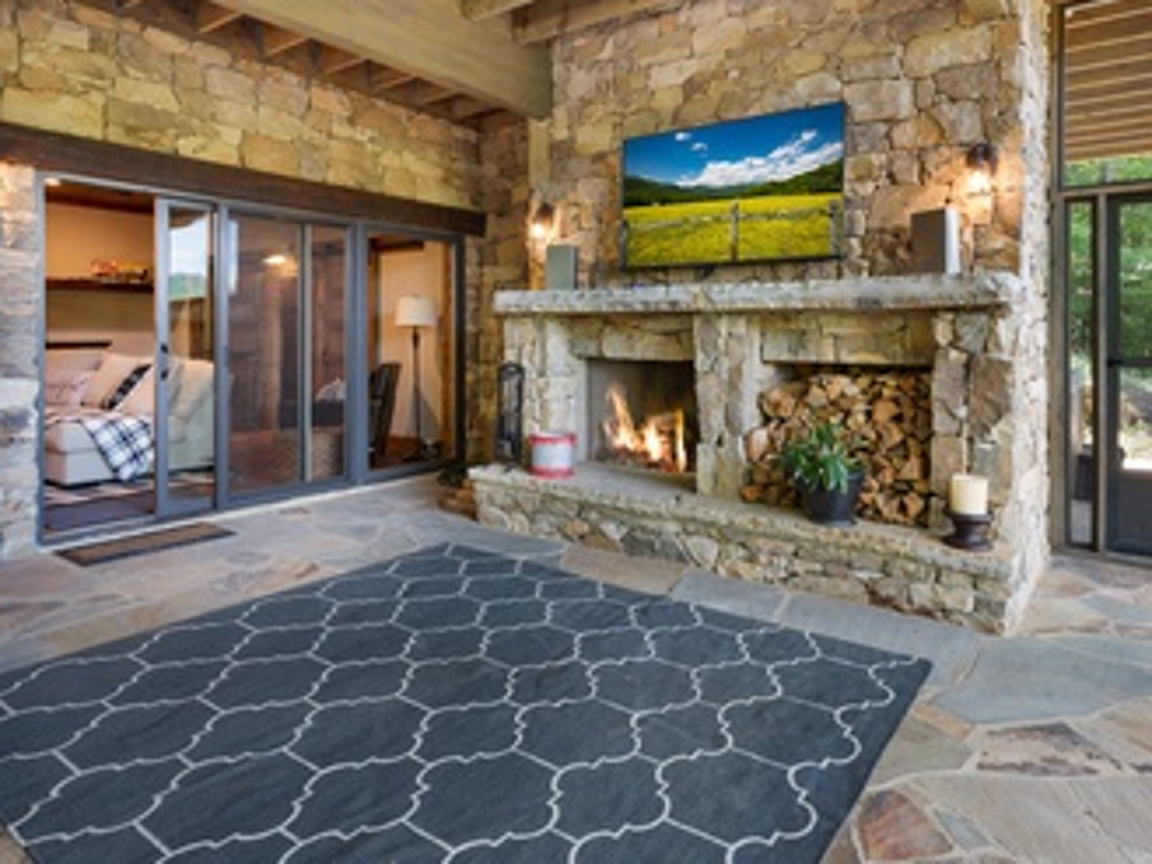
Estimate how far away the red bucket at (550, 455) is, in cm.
446.9
